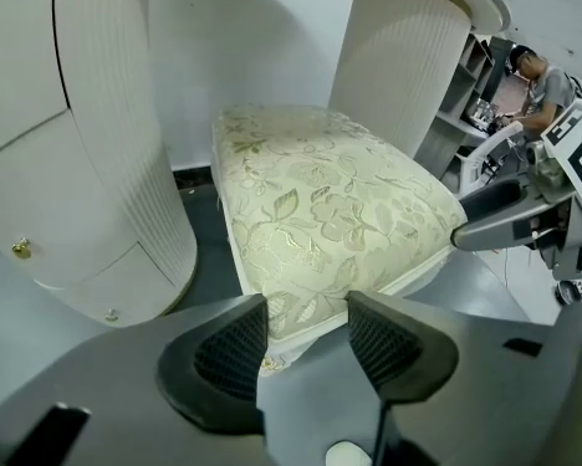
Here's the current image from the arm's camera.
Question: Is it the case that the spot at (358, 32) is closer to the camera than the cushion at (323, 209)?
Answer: nope

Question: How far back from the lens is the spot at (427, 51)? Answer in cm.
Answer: roughly 19.0 centimeters

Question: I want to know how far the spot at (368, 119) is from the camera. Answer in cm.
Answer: roughly 34.3 centimeters

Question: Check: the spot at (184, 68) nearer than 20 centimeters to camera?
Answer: nope

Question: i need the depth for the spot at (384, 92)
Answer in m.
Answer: roughly 0.284 meters

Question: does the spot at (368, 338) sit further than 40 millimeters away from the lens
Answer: yep

